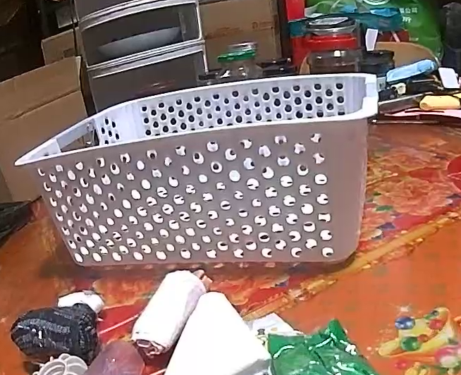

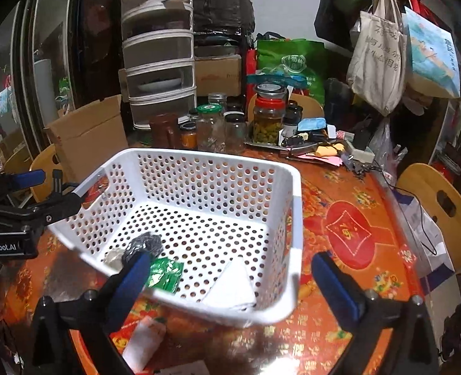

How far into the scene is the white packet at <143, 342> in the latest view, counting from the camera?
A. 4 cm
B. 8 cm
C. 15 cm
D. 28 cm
C.
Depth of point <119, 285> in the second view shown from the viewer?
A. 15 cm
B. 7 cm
B.
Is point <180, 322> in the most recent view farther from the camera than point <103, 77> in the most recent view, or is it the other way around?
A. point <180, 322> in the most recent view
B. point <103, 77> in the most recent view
B.
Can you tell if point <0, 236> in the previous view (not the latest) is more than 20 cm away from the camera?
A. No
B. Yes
B.
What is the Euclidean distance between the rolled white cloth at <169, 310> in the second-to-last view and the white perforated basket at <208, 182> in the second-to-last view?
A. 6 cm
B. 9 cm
B.
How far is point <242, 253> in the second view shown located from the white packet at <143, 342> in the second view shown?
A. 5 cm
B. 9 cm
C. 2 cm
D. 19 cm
D.
